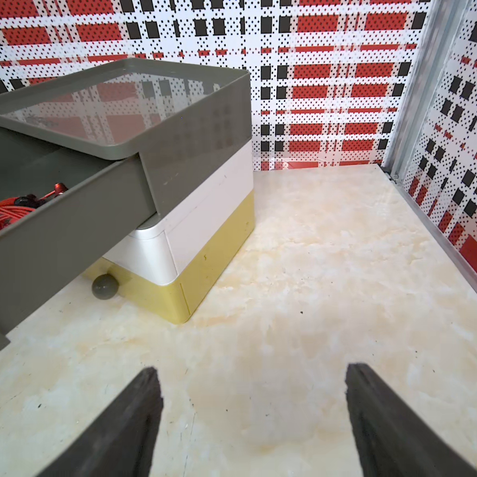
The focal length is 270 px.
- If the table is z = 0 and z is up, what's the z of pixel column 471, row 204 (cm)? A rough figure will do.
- 5 cm
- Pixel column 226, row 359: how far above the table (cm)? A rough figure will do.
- 0 cm
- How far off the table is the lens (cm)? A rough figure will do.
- 30 cm
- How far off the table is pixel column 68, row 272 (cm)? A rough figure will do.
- 16 cm
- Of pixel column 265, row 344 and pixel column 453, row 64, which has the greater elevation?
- pixel column 453, row 64
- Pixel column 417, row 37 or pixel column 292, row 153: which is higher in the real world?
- pixel column 417, row 37
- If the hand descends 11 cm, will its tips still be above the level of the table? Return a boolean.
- true
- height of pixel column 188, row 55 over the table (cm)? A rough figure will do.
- 21 cm
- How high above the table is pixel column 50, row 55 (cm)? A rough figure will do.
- 22 cm
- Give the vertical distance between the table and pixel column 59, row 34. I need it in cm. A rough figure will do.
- 25 cm
